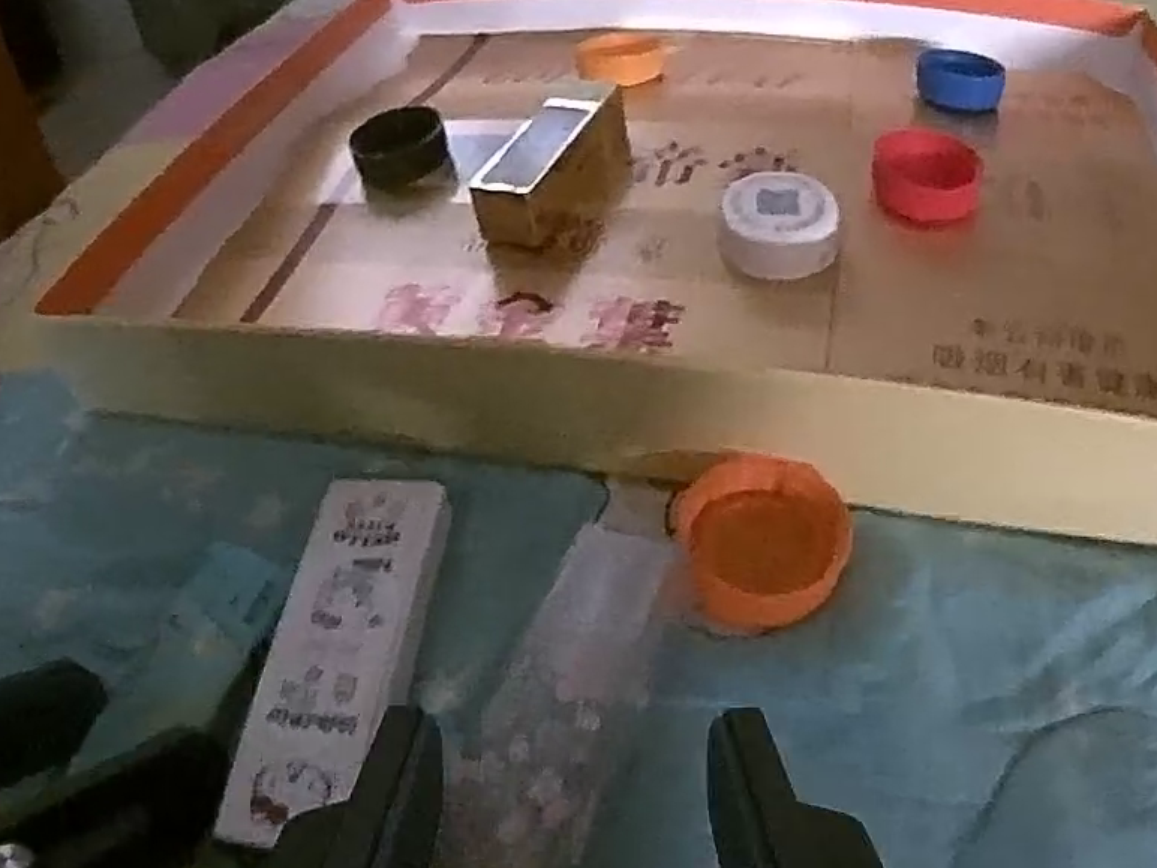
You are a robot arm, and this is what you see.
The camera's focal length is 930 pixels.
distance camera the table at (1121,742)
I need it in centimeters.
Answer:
around 13.2 centimeters
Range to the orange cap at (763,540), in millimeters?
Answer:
around 160 millimeters
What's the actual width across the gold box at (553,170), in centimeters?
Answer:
around 3.4 centimeters
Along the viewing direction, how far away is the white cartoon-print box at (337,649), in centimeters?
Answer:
around 15.5 centimeters
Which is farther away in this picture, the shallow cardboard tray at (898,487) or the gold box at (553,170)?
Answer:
the gold box
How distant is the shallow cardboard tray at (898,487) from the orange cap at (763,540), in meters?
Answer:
around 0.028 meters
